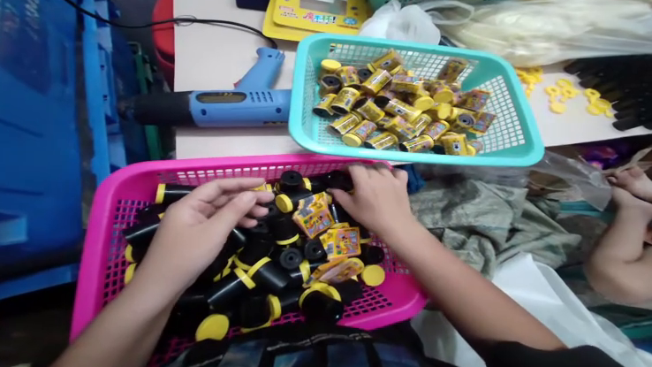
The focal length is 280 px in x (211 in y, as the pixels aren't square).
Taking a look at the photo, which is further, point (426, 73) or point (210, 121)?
point (426, 73)

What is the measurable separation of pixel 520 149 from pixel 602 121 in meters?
0.344

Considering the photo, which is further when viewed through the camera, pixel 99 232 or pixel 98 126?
pixel 98 126

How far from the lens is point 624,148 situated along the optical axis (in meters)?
0.701

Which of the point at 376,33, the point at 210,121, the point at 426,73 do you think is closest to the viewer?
the point at 210,121

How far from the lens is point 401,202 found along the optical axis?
0.352 m

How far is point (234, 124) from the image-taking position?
379 mm

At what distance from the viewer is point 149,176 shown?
1.100 feet

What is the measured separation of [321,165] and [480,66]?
361 mm

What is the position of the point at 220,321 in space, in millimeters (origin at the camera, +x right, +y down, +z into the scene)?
(-108, 181, 319)

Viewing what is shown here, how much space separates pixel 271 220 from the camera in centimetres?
38.5

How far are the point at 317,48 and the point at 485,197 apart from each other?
527mm

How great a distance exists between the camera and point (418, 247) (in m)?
0.331

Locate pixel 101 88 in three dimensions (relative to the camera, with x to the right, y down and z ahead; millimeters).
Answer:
(-343, -191, 399)

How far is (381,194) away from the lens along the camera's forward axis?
34.5 centimetres

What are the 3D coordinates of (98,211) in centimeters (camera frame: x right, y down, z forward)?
(-23.4, 3.6, 29.7)

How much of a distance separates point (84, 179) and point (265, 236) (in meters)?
0.252

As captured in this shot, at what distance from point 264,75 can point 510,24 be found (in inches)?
18.25

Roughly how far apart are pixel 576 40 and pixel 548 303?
64.1 cm

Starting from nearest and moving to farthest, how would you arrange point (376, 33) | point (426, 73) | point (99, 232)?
point (99, 232) < point (376, 33) < point (426, 73)

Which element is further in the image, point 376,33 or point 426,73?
point 426,73

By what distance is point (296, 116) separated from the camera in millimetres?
334

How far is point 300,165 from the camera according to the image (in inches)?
15.13
